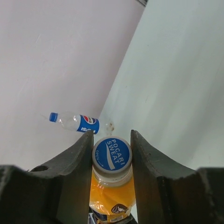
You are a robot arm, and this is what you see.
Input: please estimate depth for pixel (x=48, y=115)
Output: approx. 781 mm
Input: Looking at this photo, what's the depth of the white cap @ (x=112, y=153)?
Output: approx. 131 mm
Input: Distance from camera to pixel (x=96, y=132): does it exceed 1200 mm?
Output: no
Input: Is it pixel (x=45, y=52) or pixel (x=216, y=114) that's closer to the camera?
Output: pixel (x=216, y=114)
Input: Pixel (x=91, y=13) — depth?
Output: approx. 723 mm
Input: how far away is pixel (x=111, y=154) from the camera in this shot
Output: approx. 130 mm
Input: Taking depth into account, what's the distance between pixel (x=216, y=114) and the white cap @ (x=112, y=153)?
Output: approx. 347 mm
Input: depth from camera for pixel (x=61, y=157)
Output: approx. 91 mm
